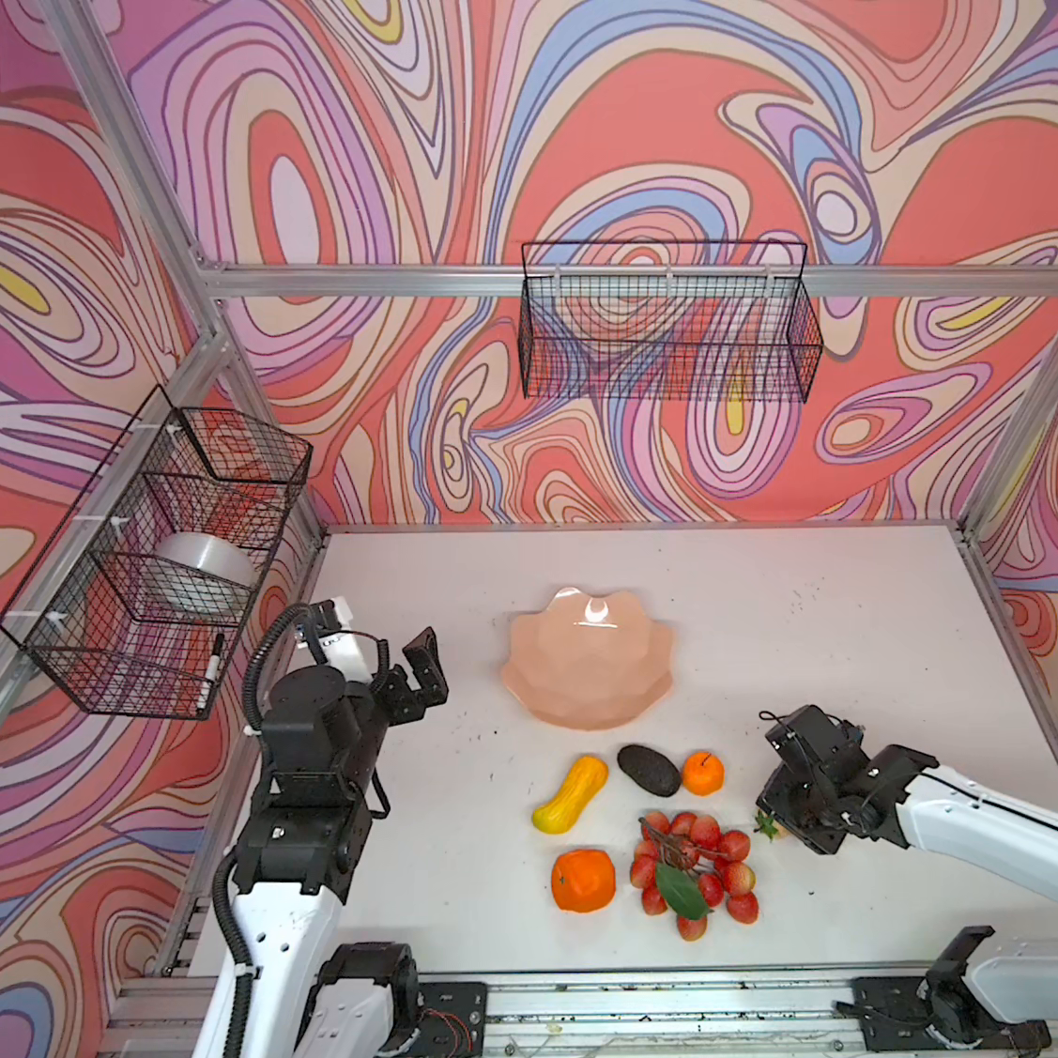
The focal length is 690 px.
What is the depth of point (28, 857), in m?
0.658
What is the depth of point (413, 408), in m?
1.101
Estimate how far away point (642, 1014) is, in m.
0.762
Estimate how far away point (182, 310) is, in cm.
90.8
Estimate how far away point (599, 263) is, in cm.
93.7
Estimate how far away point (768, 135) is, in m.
0.828
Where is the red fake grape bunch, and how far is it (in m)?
(687, 865), 0.822 m
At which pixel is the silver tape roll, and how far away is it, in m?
(211, 550), 0.761 m
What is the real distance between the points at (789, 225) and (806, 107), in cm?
13.1
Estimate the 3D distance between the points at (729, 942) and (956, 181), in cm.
96.0
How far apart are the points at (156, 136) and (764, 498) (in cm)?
98.3
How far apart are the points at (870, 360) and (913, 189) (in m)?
0.236
